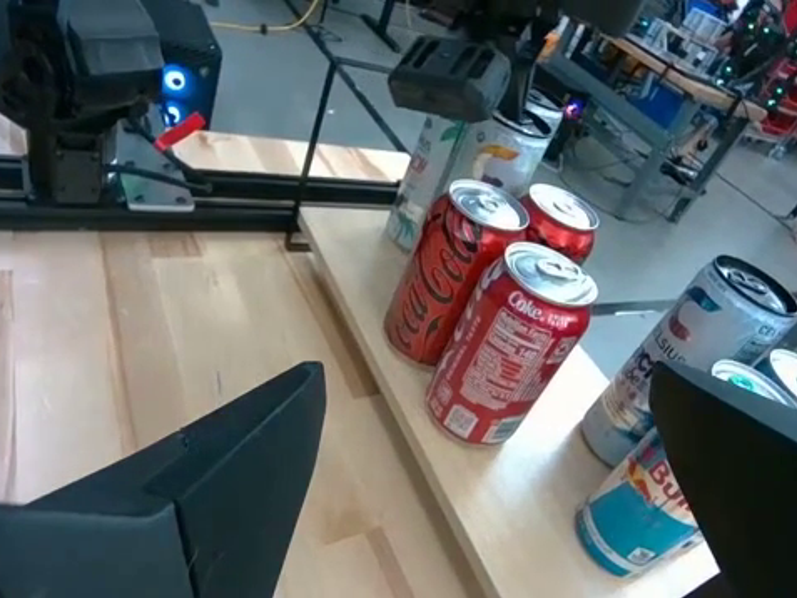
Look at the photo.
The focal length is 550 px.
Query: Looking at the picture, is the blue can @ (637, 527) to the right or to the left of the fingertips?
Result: right
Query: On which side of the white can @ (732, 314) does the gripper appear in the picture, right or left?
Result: left
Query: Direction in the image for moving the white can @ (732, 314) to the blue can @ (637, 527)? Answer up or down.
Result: down
